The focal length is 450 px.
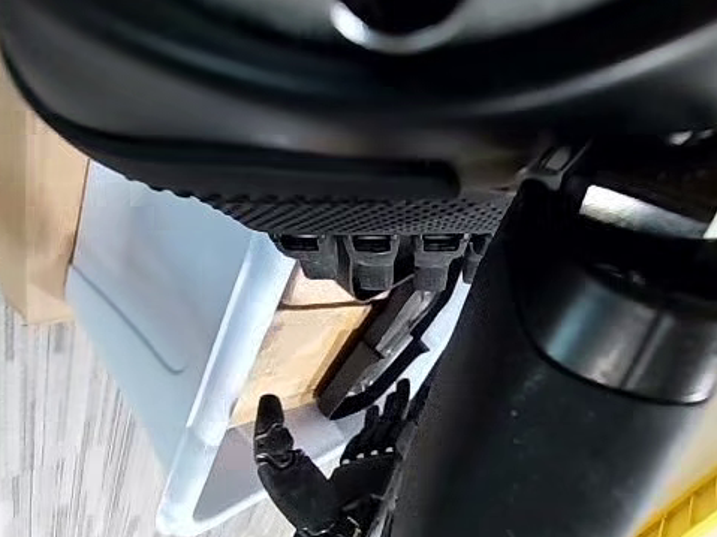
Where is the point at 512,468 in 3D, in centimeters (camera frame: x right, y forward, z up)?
(2.2, 6.0, -2.9)

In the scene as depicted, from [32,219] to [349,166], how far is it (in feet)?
2.023

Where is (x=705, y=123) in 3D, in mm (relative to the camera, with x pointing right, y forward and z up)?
(39, 48, 16)

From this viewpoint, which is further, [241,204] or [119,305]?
[119,305]

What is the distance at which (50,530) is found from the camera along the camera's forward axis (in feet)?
3.293

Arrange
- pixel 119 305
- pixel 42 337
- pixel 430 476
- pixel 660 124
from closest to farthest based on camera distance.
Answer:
pixel 660 124 → pixel 430 476 → pixel 119 305 → pixel 42 337

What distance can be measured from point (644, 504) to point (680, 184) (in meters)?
0.044

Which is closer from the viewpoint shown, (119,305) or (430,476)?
(430,476)

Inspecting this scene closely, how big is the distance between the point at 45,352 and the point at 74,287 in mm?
277

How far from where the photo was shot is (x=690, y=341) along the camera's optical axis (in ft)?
0.153

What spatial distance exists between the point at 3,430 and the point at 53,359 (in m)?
0.150

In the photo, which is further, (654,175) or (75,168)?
(75,168)

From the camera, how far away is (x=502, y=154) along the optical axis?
57 millimetres

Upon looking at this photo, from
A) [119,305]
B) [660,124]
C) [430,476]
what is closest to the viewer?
[660,124]

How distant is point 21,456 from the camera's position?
845 mm

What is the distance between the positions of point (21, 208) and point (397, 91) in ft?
2.102

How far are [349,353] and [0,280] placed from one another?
45.0cm

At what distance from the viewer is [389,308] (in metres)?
0.574

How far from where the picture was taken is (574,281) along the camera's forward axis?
51 millimetres

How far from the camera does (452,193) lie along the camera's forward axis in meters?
0.067

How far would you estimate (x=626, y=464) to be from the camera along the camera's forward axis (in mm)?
54

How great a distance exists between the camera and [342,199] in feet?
0.247

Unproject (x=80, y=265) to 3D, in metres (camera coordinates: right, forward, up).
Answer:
(-0.309, 0.557, 0.000)
